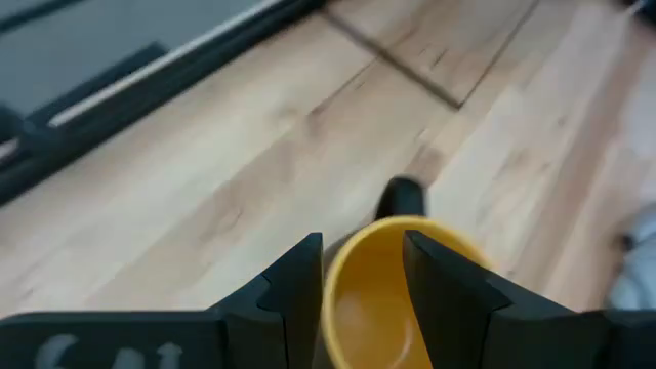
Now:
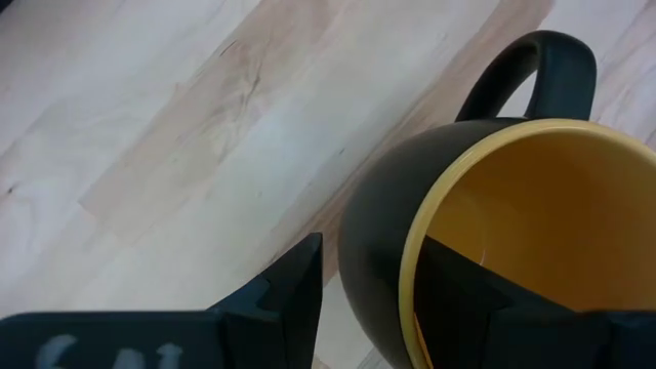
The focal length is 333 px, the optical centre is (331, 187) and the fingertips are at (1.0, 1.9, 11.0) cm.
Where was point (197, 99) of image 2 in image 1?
[196, 224]
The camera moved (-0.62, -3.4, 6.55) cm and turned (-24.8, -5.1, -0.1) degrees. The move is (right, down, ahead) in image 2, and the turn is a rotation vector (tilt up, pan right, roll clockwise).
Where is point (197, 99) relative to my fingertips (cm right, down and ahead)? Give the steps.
Match in image 1: (196, 224)
Lens distortion: small
With the camera's turn undone = (196, 224) rotated by (24.8, 5.1, 0.1) degrees = (224, 77)
Parallax in x = 224 − 197 = 27 px
Pixels from centre = 224 − 331 = -107 px
Depth = (focal length × move right − pixels from centre × move ahead) ÷ parallax = (333 × (-0.62) − (-107) × 6.55) ÷ 27 = (-206.46 − (-700.85)) ÷ 27 = 494.39 ÷ 27 = 18.3 cm
Right of the camera = (x − centre x) × depth ÷ focal length = (197 − 331) × 18.3 ÷ 333 = -7.4 cm
Down from the camera = (y − centre y) × depth ÷ focal length = (99 − 187) × 18.3 ÷ 333 = -4.8 cm
Offset = (right, down, depth) − fingertips = (-7.4, -4.8, 18.3) − (1.0, 1.9, 11.0) = (-8.4, -6.7, 7.3) cm
Is that point where the fingertips would close? no
